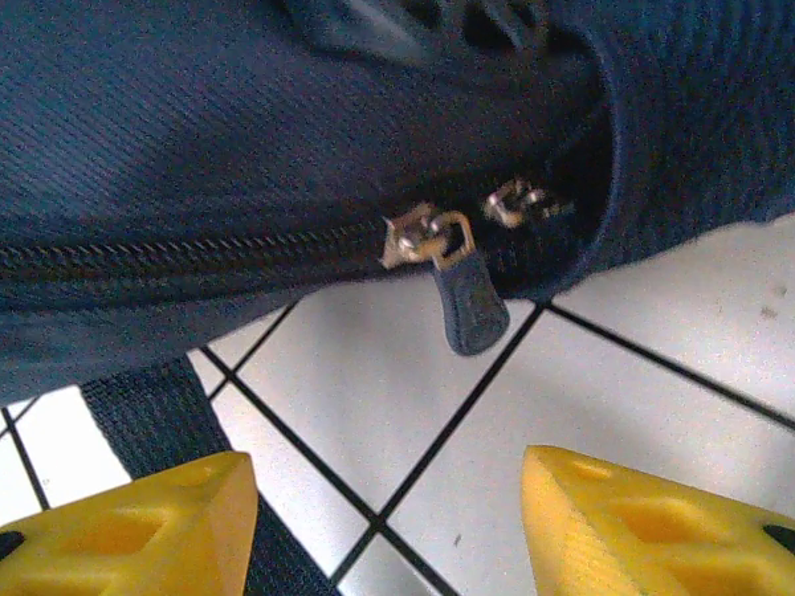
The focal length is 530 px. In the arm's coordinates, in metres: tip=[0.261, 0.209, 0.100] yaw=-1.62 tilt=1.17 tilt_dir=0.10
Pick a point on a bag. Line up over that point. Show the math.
Bag: at (145, 166)
Going straight down, the gripper lands at: (488, 567)
Gap right in the image ≈ -0.008 m
Gap up in the image ≈ 0.021 m
Image right, in the arm's axes = (cos(yaw), sin(yaw)) = (cos(-1.62), sin(-1.62)) = (-0.049, -0.999)
Image up, in the arm's axes = (-sin(yaw), cos(yaw)) = (0.999, -0.049)
Move = gap right * image right + gap up * image up = -0.008 * (-0.049, -0.999) + 0.021 * (0.999, -0.049) = (0.021, 0.007) m
Goal = tip + move = (0.261, 0.209) + (0.021, 0.007) = (0.282, 0.216) m
Length of the move = sqrt(0.021^2 + 0.007^2) = 0.022 m
Lined up before moving (within 0.02 m)? 0.022 >= 0.02, so no
